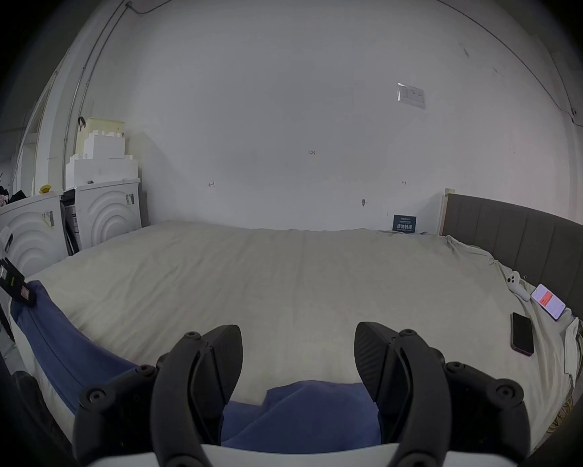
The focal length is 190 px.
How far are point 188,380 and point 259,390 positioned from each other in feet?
0.72

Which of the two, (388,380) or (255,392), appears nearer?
(388,380)

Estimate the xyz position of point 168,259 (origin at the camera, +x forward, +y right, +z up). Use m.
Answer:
(0.571, -0.427, -0.087)

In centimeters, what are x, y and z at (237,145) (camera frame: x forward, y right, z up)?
(107.8, -33.8, 54.8)

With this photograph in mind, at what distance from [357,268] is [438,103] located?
4.482ft

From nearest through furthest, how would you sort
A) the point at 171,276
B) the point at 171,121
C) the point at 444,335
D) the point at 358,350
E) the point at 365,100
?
1. the point at 358,350
2. the point at 444,335
3. the point at 171,276
4. the point at 365,100
5. the point at 171,121

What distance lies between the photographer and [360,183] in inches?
42.50

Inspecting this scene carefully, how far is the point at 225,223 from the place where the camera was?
47.22 inches

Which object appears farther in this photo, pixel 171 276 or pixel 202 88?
pixel 202 88

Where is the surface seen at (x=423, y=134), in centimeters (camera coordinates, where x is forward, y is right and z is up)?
(95.4, 86.2, 66.9)

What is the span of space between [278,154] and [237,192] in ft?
1.11

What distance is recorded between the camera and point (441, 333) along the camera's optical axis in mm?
270

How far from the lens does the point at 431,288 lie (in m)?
0.42

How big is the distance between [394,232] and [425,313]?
85.4cm

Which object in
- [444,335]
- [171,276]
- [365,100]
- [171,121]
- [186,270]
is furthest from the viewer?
[171,121]

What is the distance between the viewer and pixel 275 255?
0.67 metres

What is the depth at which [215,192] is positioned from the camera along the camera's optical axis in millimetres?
1160

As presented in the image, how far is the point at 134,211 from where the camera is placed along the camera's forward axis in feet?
3.47

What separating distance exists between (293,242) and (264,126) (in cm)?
74.0

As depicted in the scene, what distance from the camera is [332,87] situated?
0.94 metres

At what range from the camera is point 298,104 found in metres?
0.99

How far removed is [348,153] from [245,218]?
0.75 m

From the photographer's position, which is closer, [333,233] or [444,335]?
[444,335]
